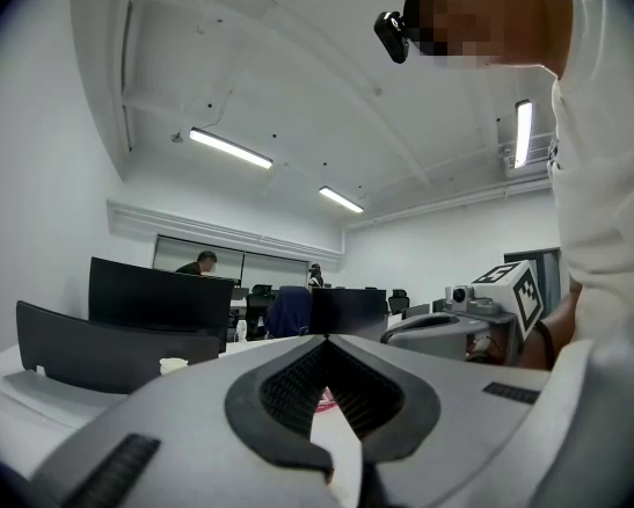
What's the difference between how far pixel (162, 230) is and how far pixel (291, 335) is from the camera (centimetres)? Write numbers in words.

Ninety-five centimetres

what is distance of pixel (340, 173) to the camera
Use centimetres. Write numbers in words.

Three hundred fifteen centimetres

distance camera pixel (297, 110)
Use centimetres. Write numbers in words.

One hundred ninety-three centimetres

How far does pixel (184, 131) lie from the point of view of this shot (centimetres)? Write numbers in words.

One hundred ninety-four centimetres

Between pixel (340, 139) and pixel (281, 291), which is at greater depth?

Pixel (340, 139)

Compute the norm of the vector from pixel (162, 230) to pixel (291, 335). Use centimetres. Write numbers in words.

Two hundred eighty-two centimetres

